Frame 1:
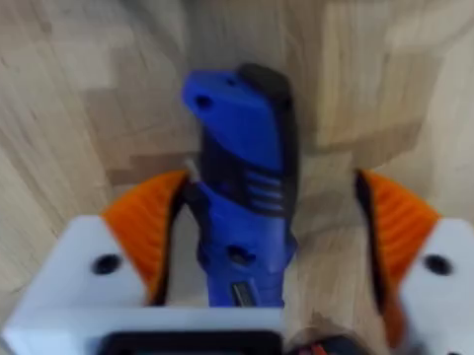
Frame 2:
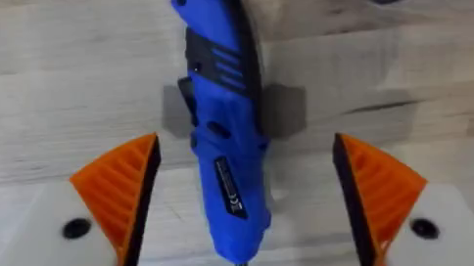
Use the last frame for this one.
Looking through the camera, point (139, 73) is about 276 mm away.
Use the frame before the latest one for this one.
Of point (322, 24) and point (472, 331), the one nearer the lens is point (472, 331).
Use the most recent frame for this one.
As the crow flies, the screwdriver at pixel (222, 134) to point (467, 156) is 206 mm.
